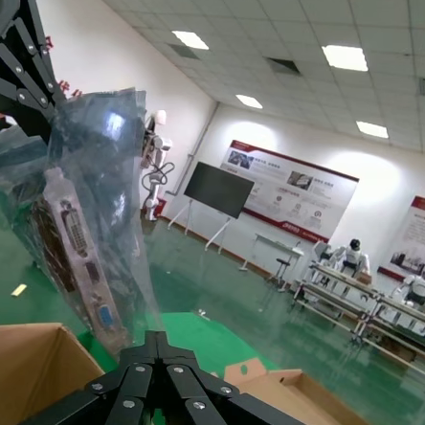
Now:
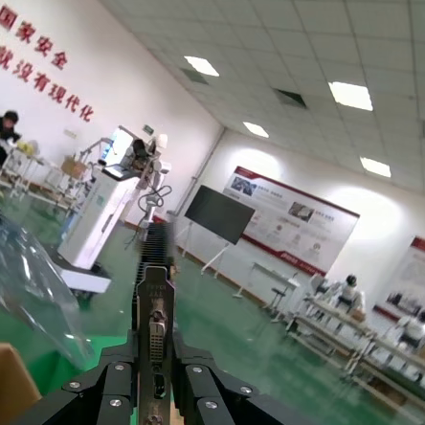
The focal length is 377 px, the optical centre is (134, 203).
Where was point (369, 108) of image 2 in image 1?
[364, 69]
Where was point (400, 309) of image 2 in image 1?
[404, 269]
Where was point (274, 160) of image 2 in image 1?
[269, 131]
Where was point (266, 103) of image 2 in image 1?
[258, 73]
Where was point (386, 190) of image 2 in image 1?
[384, 151]
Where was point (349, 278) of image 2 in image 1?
[353, 242]
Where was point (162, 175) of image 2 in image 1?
[163, 152]
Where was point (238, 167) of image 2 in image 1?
[234, 141]
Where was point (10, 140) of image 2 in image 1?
[2, 131]
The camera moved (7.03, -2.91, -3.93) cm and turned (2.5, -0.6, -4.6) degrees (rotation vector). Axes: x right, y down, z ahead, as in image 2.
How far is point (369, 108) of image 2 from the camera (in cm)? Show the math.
In image 1: (364, 69)
Lens distortion: too large to triangulate
Estimated depth ≈ 541.0 cm
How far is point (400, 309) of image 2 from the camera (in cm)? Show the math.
In image 1: (404, 269)
Lens distortion: too large to triangulate
Estimated depth ≈ 664.2 cm
